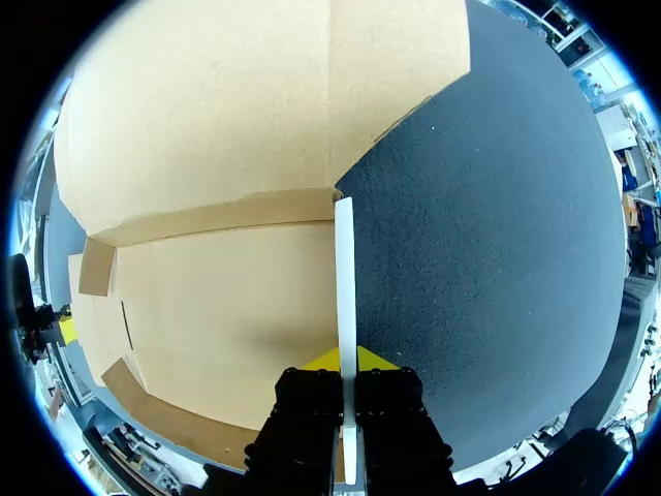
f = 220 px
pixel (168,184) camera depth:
102 millimetres.
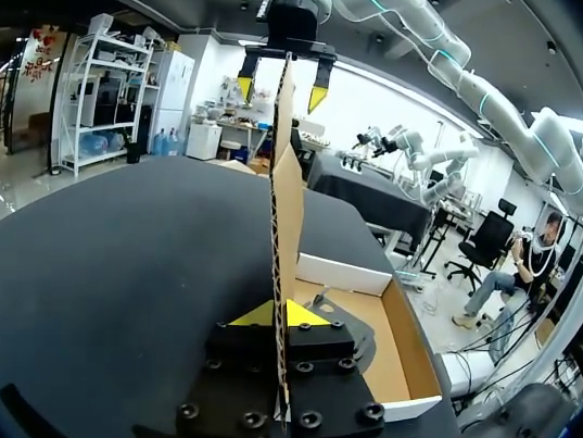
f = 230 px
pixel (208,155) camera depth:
3783 millimetres.
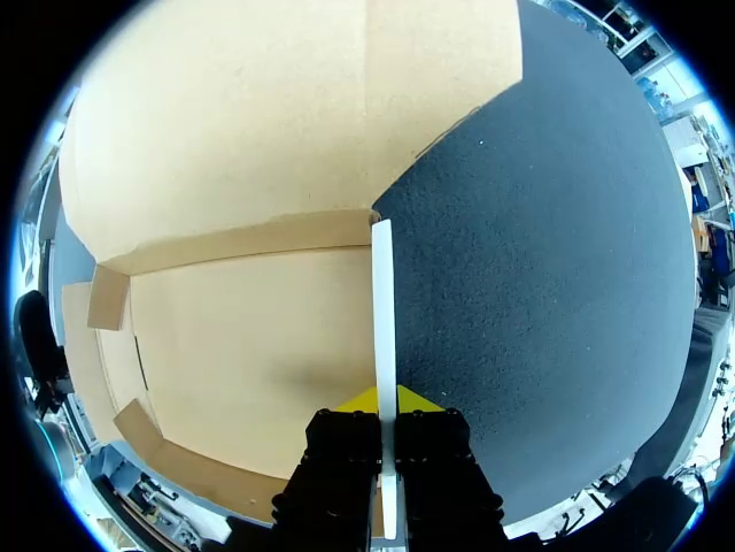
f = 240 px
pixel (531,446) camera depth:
115 millimetres.
